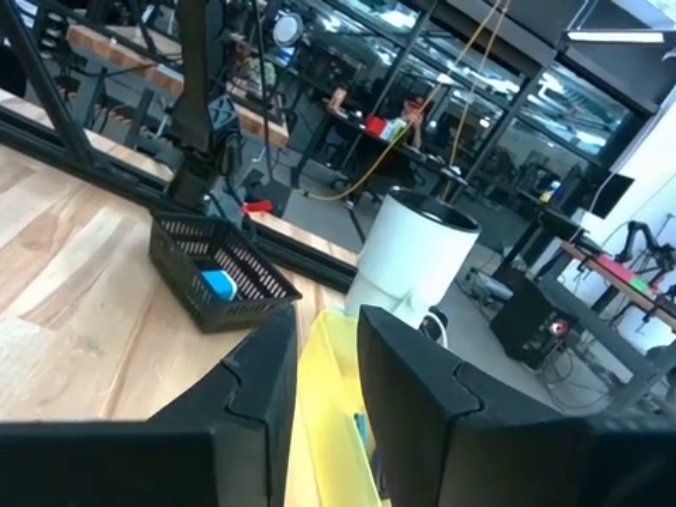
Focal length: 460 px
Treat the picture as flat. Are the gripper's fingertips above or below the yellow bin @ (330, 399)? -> In the picture, the gripper's fingertips are above the yellow bin @ (330, 399).
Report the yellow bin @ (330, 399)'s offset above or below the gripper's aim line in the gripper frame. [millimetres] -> The gripper's vertical error to the yellow bin @ (330, 399), expressed in its own frame, is 184 millimetres down.
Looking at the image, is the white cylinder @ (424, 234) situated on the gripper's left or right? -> Should be right.
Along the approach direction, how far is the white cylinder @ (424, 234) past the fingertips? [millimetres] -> Close to 334 millimetres.
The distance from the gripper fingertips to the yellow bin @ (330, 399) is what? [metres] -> The fingertips are 0.279 metres from the yellow bin @ (330, 399).
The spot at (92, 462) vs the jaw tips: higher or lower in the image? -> The spot at (92, 462) is lower in the image.
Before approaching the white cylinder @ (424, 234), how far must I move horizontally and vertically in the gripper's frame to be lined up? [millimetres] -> The sideways and vertical offset from the gripper's axis to the white cylinder @ (424, 234) is 118 millimetres to the right and 86 millimetres down.
